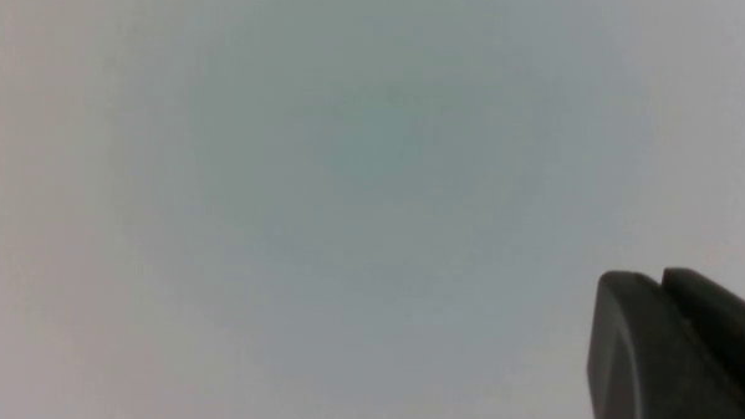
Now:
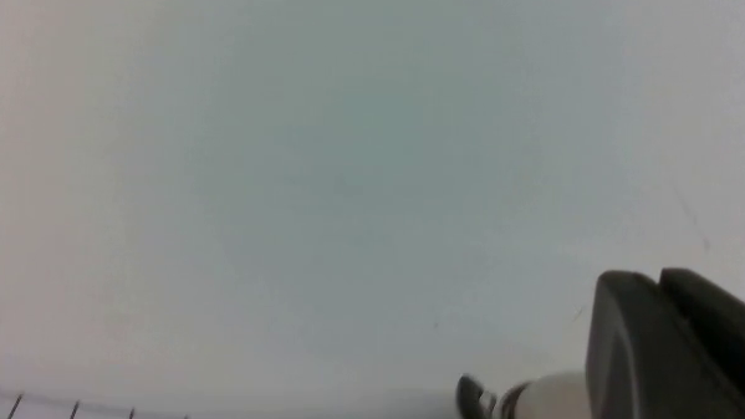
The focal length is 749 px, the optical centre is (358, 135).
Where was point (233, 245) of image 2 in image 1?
out of view
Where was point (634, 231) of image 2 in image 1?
out of view
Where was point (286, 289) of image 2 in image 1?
out of view
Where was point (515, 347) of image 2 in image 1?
out of view
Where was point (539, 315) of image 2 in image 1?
out of view
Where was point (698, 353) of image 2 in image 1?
on the gripper
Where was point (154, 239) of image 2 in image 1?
out of view
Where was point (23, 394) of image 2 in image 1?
out of view
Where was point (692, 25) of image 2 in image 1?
out of view
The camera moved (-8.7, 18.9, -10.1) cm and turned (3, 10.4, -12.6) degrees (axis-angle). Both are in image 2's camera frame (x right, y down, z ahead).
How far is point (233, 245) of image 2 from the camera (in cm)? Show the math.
Match in image 1: out of view, so can't triangulate
Estimated depth ~ 68.6 cm
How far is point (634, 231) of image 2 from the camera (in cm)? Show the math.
Match in image 1: out of view, so can't triangulate
Estimated depth ~ 72.8 cm
